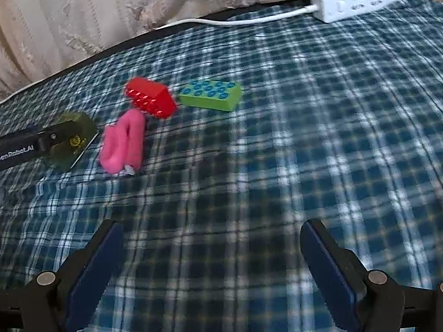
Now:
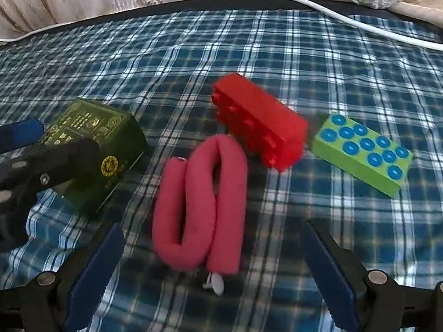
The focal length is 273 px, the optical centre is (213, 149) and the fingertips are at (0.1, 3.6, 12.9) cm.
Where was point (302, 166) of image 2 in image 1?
[177, 112]
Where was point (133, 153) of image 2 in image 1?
[90, 134]
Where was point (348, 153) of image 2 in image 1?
[196, 95]
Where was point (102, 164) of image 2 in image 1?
[70, 140]
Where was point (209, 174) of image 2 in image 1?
[124, 127]
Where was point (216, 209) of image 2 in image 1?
[128, 141]
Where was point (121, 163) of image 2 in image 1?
[82, 139]
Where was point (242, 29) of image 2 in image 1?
[154, 53]
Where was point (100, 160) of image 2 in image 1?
[69, 138]
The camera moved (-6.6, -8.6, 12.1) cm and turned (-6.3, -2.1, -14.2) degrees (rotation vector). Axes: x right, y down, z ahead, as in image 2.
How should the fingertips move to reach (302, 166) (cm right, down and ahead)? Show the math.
In image 1: (177, 112)
Lens distortion: small
With the camera's turn undone = (177, 112) rotated by (6.3, 2.1, 14.2) degrees = (200, 75)
Shift in x = 200 − 302 = -102 px
Pixels from centre = 200 − 213 = -13 px
Depth = (focal length × move right − pixels from centre × move ahead) ÷ shift = (273 × (-6.6) − (-13) × 12.1) ÷ (-102) = (-1801.8 − (-157.3)) ÷ (-102) = -1644.5 ÷ (-102) = 16.1 cm
Right of the camera ≈ 5.4 cm
Down from the camera ≈ 1.0 cm
From the fingertips = (right, down, depth) − fingertips = (5.4, 1.0, 16.1) − (0.1, 3.6, 12.9) = (5.3, -2.6, 3.2) cm
Between the fingers? no
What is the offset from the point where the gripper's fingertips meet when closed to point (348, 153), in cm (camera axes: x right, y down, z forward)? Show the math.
In image 1: (196, 95)
Lens distortion: too large to triangulate
Depth ≈ 14.1 cm
Right of the camera ≈ 7.6 cm
Down from the camera ≈ 0.2 cm
From the fingertips = (right, down, depth) − fingertips = (7.6, 0.2, 14.1) − (0.1, 3.6, 12.9) = (7.5, -3.4, 1.2) cm
Between the fingers? no
